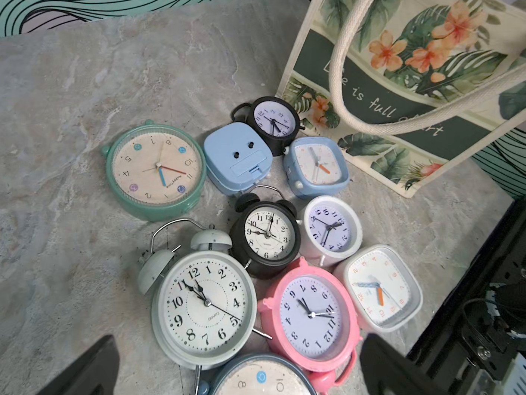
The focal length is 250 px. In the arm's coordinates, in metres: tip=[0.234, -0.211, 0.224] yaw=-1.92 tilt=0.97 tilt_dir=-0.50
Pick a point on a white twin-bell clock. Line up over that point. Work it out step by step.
White twin-bell clock: pixel (204, 307)
Where the gripper would land: (202, 341)
Gap right in the image: about 0.000 m
Gap up in the image: about 0.029 m
Image right, in the arm's axes = (cos(yaw), sin(yaw)) = (cos(-1.92), sin(-1.92)) = (-0.342, -0.940)
Image up, in the arm's axes = (-sin(yaw), cos(yaw)) = (0.940, -0.342)
Move = gap right * image right + gap up * image up = 0.000 * (-0.342, -0.940) + 0.029 * (0.940, -0.342) = (0.027, -0.010) m
New position = tip + move = (0.234, -0.211) + (0.027, -0.010) = (0.261, -0.221) m
Length of the move = sqrt(0.027^2 + (-0.010)^2) = 0.029 m
Lined up to begin with (within 0.02 m)? 0.029 >= 0.02, so no
